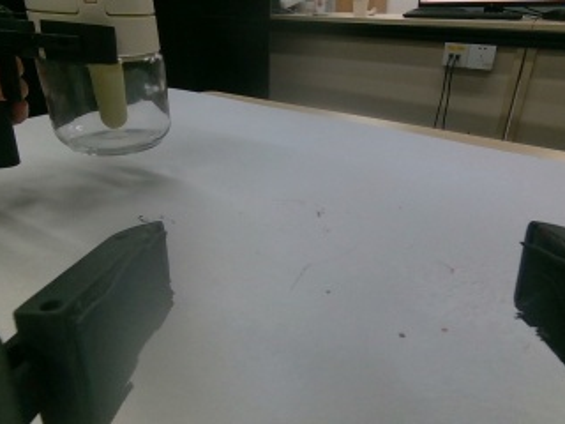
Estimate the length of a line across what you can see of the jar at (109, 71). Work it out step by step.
Actual size ≈ 8.2 cm
Edge pixels: (41, 83), (162, 62)
Apparent size = √((162 − 41)² + (83 − 62)²) = 123 px
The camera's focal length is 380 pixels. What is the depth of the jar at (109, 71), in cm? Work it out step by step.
Depth = focal length × actual size / apparent size = 380 × 8.2 / 123 = 25.3 cm
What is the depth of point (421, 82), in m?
1.423
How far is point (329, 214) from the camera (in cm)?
28.6
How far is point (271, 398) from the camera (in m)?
0.156
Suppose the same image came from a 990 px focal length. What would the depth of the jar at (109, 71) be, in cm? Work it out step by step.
Depth = focal length × actual size / apparent size = 990 × 8.2 / 123 = 66.0 cm
